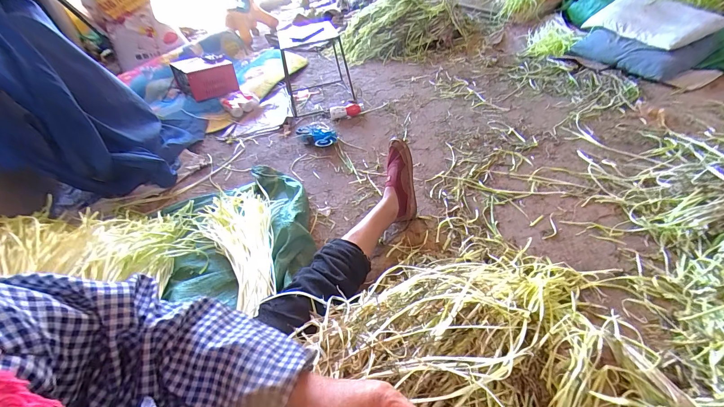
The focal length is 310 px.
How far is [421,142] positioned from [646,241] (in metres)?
0.735

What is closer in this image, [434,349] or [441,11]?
[434,349]

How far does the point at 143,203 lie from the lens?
1.109 meters

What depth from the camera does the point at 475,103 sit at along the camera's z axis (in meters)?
1.441

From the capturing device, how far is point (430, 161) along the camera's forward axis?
44.46 inches

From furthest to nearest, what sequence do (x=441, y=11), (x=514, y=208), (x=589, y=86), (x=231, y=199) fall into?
1. (x=441, y=11)
2. (x=589, y=86)
3. (x=231, y=199)
4. (x=514, y=208)

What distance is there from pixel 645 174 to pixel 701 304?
18.23 inches

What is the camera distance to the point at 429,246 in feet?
2.765

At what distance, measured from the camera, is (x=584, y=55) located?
67.06 inches

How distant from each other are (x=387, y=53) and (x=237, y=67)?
99.8cm

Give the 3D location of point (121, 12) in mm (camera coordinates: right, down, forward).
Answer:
(-1556, -1234, 2029)

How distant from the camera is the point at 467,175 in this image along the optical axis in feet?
3.409

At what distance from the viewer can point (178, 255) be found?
87.7cm

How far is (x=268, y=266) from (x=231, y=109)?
1057 mm

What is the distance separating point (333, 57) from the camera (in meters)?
2.118

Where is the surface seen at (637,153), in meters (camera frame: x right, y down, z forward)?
(0.936, -0.168, 1.066)

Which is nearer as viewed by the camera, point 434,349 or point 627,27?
point 434,349

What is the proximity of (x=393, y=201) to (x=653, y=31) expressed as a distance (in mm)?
1741

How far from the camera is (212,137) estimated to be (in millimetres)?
1426

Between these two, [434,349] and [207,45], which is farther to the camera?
[207,45]

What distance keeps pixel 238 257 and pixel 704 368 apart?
96.3 cm

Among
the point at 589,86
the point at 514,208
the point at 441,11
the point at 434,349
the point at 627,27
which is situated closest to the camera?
the point at 434,349

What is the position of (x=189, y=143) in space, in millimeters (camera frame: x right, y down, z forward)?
(-752, -260, 1371)
